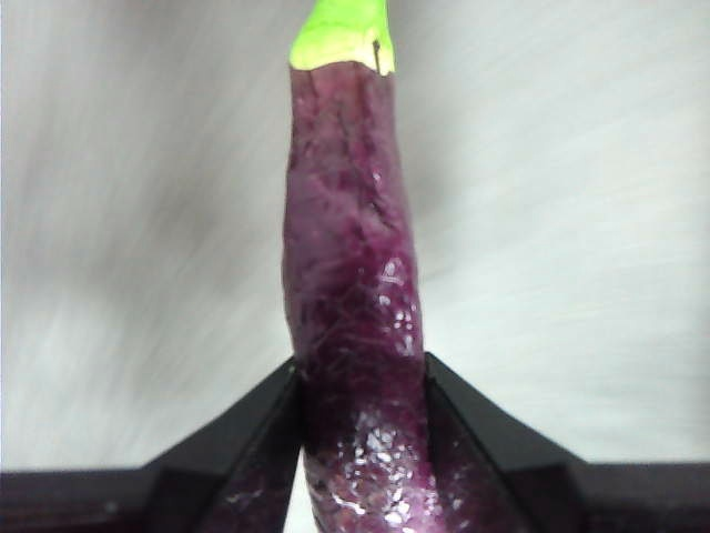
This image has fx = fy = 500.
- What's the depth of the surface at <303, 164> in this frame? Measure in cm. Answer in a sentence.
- It's roughly 10.7 cm from the lens.
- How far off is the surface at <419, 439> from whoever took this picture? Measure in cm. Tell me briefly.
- Looks like 11.0 cm.
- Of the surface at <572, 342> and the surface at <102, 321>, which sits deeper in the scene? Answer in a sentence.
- That would be the surface at <572, 342>.
